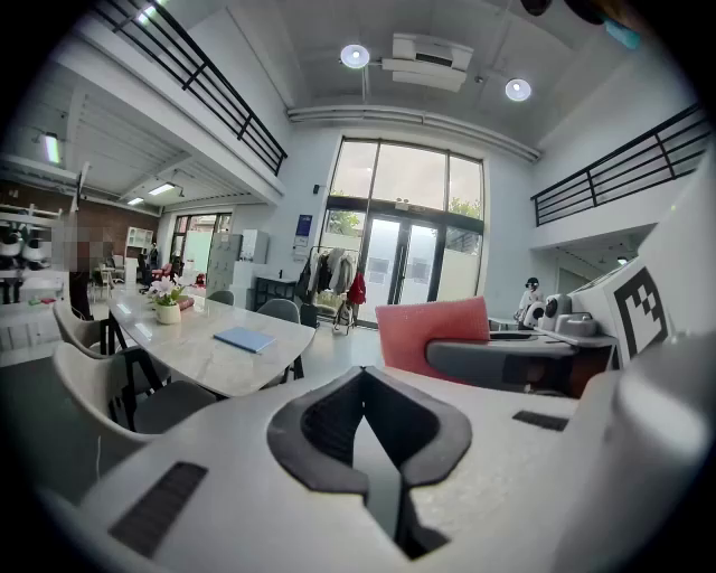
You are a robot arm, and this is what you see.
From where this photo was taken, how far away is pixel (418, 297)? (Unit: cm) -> ~346 centimeters.
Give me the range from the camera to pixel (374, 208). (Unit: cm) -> ~347 centimeters.
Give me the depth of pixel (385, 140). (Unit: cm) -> ~334 centimeters.
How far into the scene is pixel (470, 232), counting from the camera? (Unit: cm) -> ~330 centimeters.
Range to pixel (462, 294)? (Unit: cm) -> ~336 centimeters.
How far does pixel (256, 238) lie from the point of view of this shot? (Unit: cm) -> ~307 centimeters.
